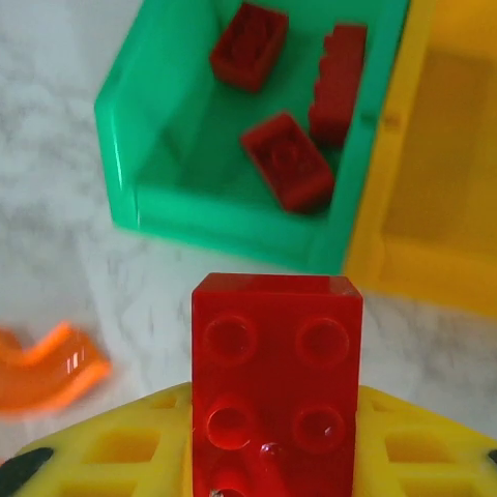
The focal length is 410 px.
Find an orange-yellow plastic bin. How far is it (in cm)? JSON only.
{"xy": [480, 212], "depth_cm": 22.2}
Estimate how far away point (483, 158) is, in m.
0.230
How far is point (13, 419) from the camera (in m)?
0.219
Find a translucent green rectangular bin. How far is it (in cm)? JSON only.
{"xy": [181, 178], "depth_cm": 24.5}
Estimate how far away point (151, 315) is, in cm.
22.8
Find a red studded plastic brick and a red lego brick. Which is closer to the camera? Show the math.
Red studded plastic brick: at (289, 161), depth ≈ 21.7 cm
Red lego brick: at (275, 339), depth ≈ 7.2 cm
Compare the depths: 7.2 < 21.7
Closer to the camera: red lego brick
